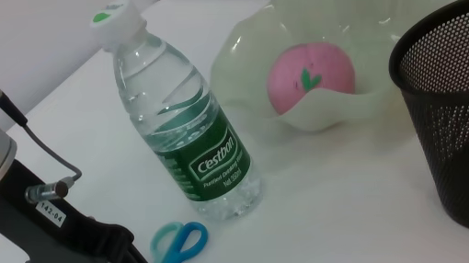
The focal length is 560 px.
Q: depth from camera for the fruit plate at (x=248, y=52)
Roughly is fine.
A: 53 cm
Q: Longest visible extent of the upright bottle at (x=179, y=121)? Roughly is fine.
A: 18 cm
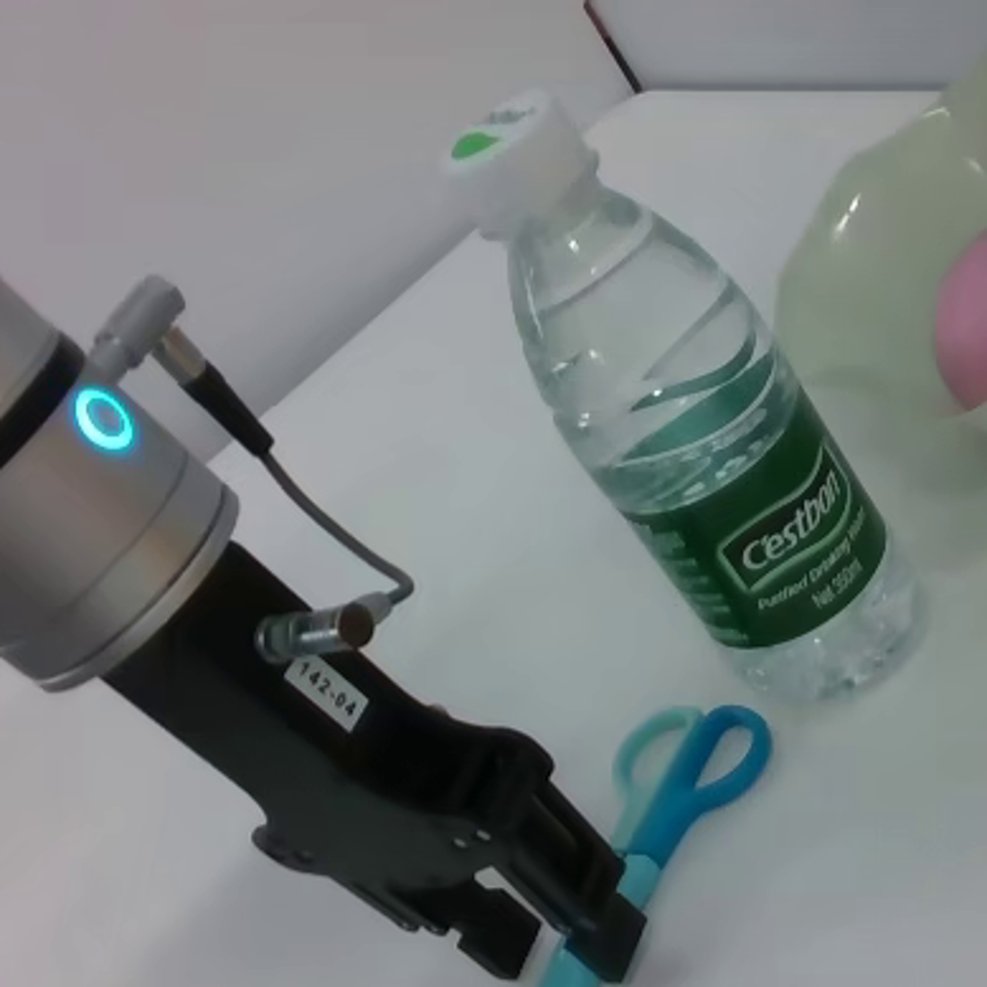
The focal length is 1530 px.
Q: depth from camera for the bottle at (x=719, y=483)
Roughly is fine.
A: 37 cm
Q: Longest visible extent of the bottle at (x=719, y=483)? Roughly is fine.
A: 18 cm
